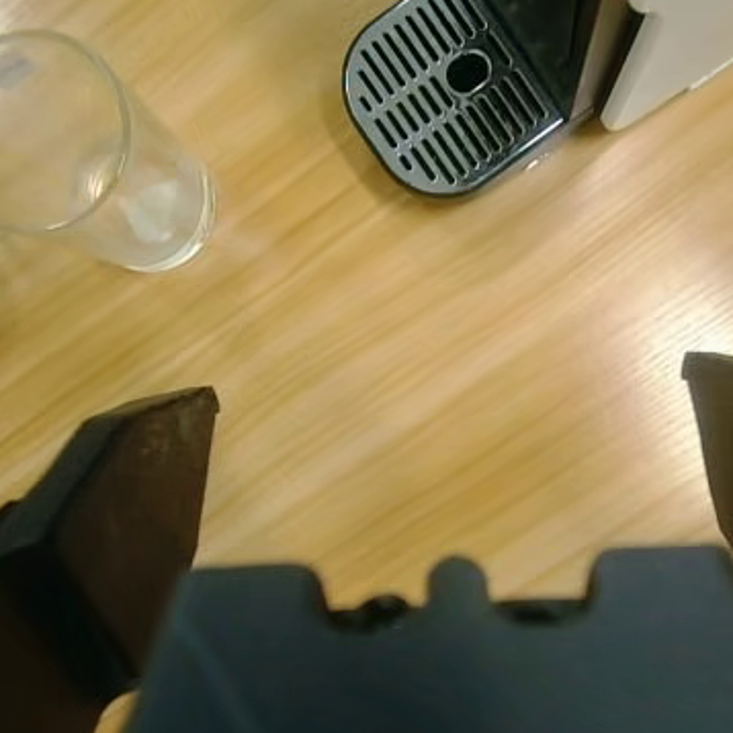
- The grate or the white coffee machine, which one's closer? Answer in a sentence.
- That's the white coffee machine.
- I'm about to grab the grate. How wide is it? Roughly is fine. Tell me briefly.
- Roughly 7 cm.
- The grate at pixel (449, 107) is how far from the white coffee machine at pixel (582, 5)? Roughly is fine. Answer in a sentence.
- The distance is about 9 cm.
